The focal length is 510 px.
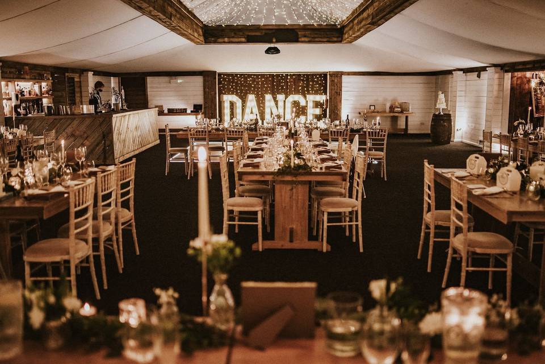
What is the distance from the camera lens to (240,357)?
1585mm

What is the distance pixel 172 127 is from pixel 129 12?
9475mm

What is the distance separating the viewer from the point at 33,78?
12039 mm

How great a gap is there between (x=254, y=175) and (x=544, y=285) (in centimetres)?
271

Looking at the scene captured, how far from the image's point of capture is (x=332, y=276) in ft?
14.8

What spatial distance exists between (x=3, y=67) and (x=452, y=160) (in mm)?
9868

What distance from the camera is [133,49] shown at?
42.2ft

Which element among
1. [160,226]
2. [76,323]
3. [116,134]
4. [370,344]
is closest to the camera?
[370,344]

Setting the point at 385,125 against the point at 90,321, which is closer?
the point at 90,321

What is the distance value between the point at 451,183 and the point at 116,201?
3.18m

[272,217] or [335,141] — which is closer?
[272,217]

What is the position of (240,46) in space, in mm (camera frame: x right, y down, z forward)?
(-877, -3688, 14039)

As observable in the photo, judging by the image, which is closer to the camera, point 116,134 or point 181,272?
point 181,272

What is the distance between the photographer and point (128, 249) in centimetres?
525

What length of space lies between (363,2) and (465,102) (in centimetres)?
738

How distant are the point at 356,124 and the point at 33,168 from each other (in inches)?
289

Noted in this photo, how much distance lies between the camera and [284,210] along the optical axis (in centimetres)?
517

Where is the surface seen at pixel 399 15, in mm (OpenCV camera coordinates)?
(2320, -3033, 9344)

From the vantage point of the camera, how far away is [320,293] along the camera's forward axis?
414 cm

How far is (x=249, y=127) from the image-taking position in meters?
10.4

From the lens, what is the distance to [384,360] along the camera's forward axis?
4.51 feet

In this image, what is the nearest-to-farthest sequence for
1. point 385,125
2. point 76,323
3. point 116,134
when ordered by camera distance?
point 76,323 < point 116,134 < point 385,125

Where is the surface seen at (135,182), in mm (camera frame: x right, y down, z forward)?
(-2371, 5, 8875)
